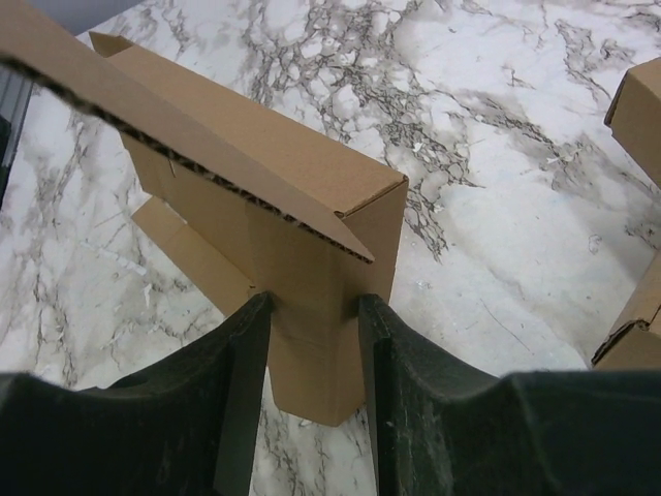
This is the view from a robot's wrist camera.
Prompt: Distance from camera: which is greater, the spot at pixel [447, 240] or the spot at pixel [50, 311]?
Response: The spot at pixel [50, 311]

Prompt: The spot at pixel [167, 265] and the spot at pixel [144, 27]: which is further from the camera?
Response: The spot at pixel [144, 27]

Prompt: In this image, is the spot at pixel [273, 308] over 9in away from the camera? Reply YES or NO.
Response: NO

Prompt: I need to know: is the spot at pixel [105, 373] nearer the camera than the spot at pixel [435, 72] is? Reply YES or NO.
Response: YES

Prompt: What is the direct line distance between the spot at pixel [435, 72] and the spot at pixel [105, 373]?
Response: 12.9in

